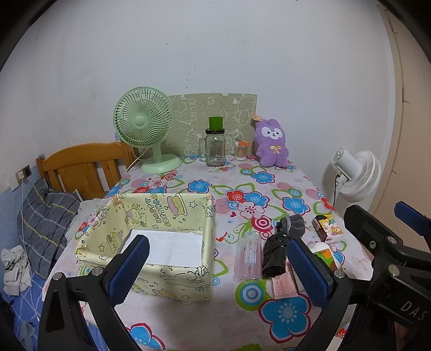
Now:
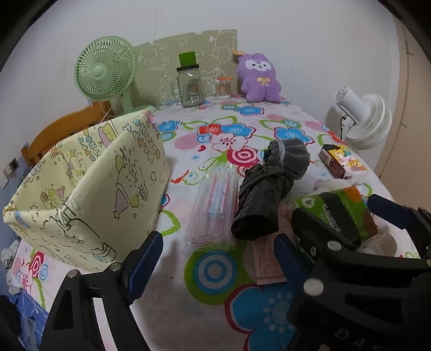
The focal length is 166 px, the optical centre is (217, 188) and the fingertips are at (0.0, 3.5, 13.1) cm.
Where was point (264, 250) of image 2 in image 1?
[277, 282]
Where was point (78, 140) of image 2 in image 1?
[145, 200]
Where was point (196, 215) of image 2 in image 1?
[239, 263]
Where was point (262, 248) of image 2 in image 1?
[276, 281]
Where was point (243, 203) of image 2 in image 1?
[268, 259]
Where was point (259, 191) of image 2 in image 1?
[278, 253]
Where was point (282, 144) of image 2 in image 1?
[289, 220]
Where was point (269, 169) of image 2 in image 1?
[283, 240]
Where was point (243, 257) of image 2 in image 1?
[266, 286]
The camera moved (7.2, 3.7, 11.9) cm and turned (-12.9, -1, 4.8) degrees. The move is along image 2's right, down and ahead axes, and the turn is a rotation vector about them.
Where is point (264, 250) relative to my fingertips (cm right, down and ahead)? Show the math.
In image 1: (277, 282)
Lens distortion: too large to triangulate
Depth ≈ 12.7 cm
Right of the camera ≈ 4.0 cm
Down from the camera ≈ 5.1 cm
From the fingertips = (right, down, depth) - fingertips = (4.0, 5.1, 12.7) - (0.0, 3.5, 13.1) = (4.0, 1.6, -0.4) cm
Between the fingers? maybe
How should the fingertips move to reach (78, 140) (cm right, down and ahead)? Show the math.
In image 1: (145, 200)
Lens distortion: too large to triangulate
Depth ≈ 17.0 cm
Right of the camera ≈ -20.0 cm
Down from the camera ≈ -7.0 cm
From the fingertips = (right, down, depth) - fingertips = (-20.0, -7.0, 17.0) - (0.0, 3.5, 13.1) = (-20.0, -10.5, 3.9) cm
Between the fingers? no
